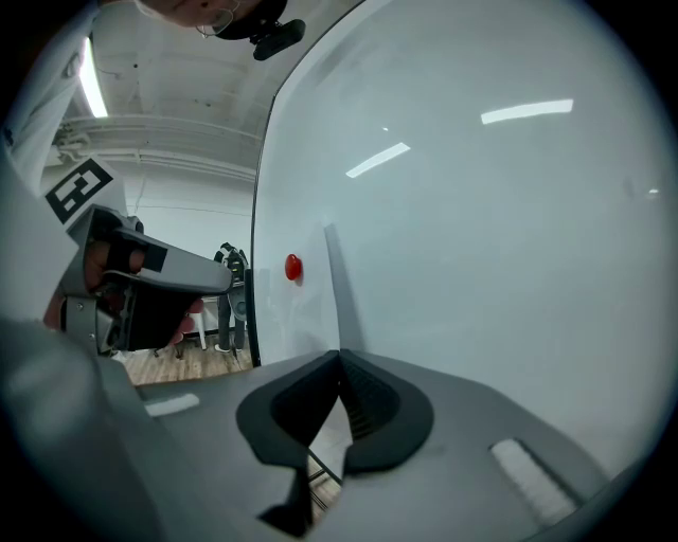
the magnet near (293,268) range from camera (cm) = 17.4
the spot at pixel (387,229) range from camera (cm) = 9.8
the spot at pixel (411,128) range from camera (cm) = 7.9
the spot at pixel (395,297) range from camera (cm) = 9.5
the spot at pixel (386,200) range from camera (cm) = 9.8
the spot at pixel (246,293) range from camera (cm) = 35.5
